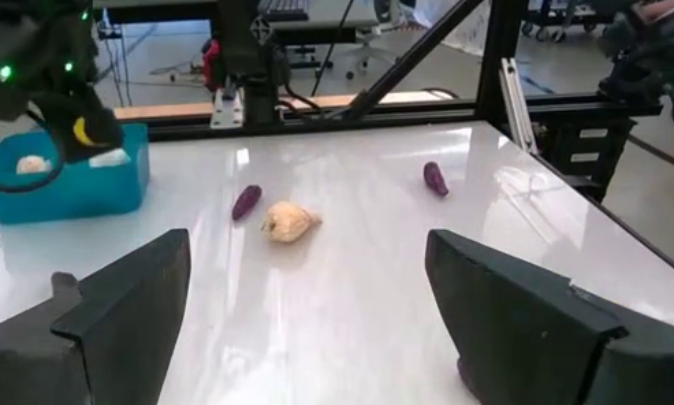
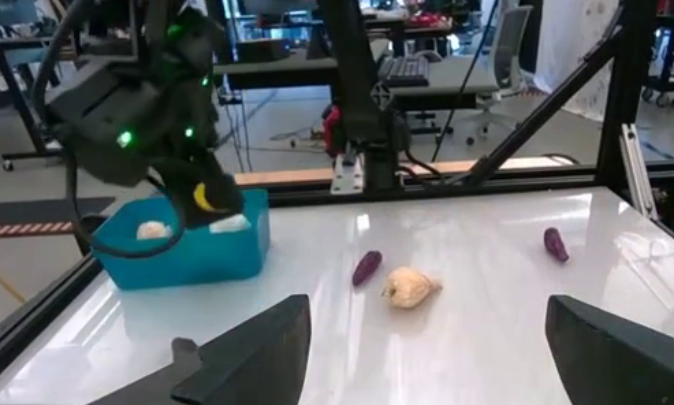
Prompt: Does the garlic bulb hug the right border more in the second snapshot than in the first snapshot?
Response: yes

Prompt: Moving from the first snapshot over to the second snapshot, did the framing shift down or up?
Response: up

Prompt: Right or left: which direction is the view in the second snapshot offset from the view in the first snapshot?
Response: left

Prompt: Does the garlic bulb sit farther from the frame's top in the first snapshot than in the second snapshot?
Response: no

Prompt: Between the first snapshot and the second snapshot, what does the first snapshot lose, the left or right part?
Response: left

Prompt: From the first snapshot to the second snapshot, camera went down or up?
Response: up

